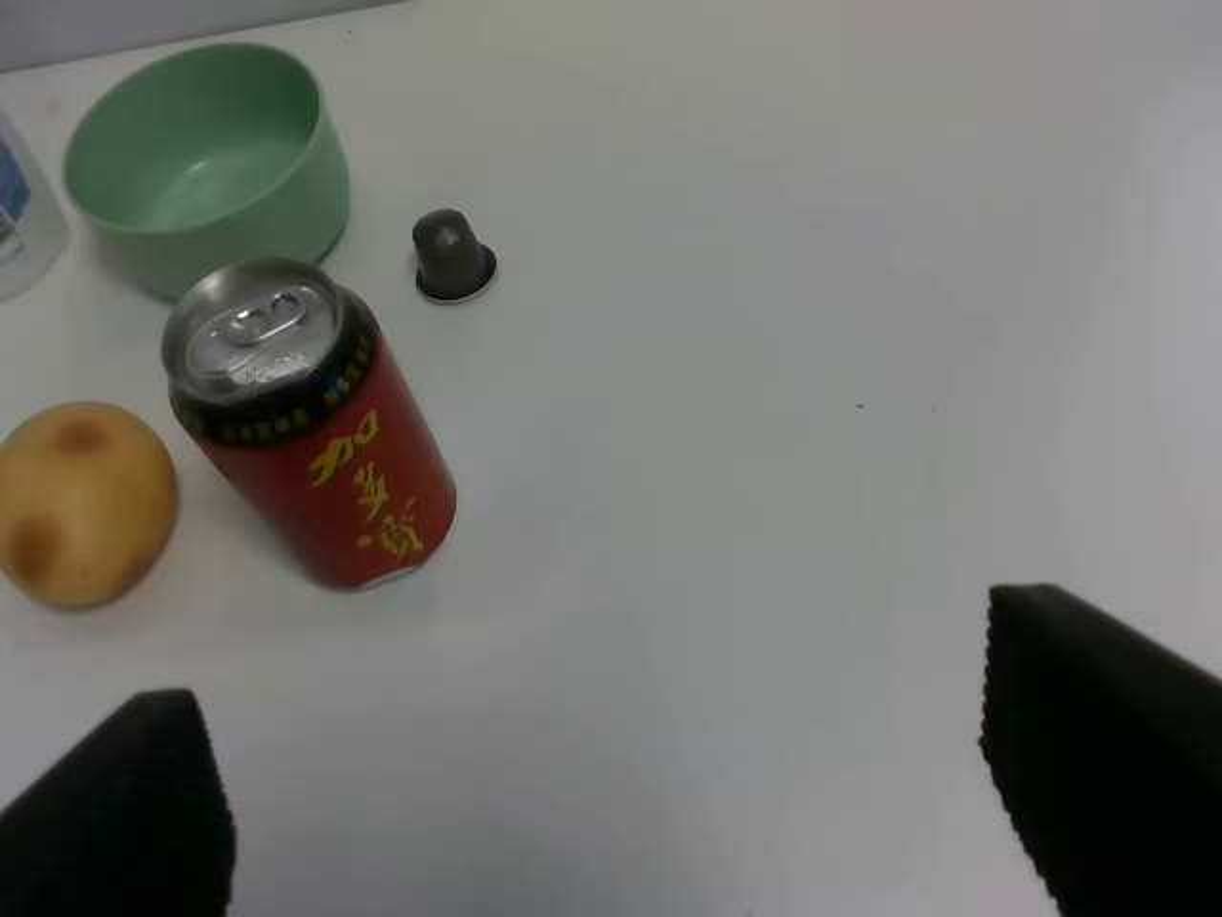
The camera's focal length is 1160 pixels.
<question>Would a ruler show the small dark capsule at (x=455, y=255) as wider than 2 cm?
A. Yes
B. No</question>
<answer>A.</answer>
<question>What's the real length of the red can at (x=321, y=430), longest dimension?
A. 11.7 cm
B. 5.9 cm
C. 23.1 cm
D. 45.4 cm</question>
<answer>A.</answer>
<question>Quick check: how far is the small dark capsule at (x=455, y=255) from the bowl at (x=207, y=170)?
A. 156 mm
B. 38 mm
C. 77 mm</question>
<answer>A.</answer>
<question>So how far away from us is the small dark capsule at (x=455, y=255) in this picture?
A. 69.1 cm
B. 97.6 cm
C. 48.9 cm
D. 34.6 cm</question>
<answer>C.</answer>
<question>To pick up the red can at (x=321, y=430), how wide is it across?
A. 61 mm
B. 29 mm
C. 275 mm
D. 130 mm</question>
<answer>A.</answer>
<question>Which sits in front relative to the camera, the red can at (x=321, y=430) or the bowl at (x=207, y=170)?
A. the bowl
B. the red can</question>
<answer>B.</answer>
